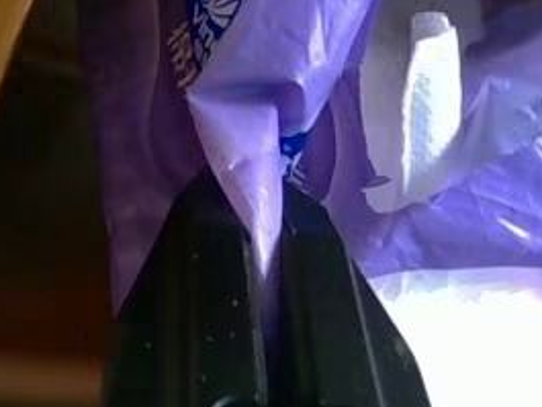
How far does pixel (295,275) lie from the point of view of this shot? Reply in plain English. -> The camera sees pixel (295,275) at a depth of 8.1 centimeters.
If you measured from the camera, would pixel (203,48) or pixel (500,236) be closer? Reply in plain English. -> Depth-wise, of pixel (203,48) and pixel (500,236), the nearer is pixel (203,48).
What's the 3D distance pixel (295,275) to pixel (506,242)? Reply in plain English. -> The real-world distance between pixel (295,275) and pixel (506,242) is approximately 4.6 centimeters.
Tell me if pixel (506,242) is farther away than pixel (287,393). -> Yes.
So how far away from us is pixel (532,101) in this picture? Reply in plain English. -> In camera coordinates, pixel (532,101) has a depth of 11.3 centimeters.
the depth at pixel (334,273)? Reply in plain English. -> The range from the camera to pixel (334,273) is 8.2 centimeters.
